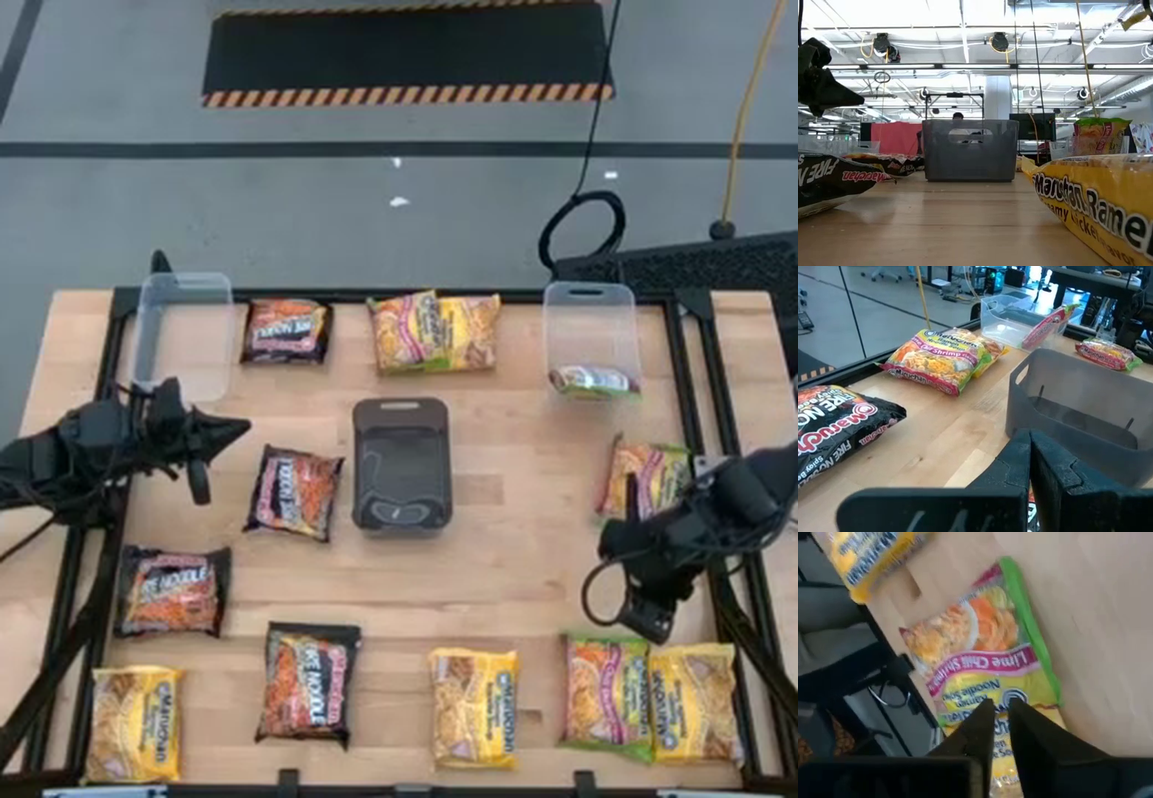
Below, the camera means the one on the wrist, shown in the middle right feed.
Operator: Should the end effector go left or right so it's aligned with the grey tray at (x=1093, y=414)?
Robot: right
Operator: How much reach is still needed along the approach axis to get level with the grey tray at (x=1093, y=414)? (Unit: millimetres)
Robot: 255
